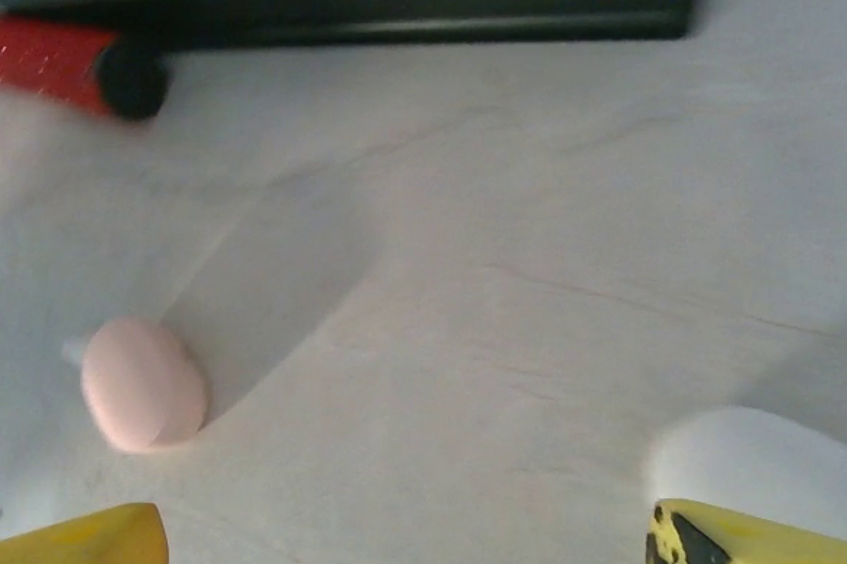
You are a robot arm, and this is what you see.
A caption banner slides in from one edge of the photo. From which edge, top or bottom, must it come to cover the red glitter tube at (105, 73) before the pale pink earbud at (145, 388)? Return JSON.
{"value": "top"}
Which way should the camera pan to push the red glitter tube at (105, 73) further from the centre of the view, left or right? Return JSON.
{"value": "right"}
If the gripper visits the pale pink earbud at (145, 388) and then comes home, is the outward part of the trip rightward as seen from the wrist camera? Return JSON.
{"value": "no"}
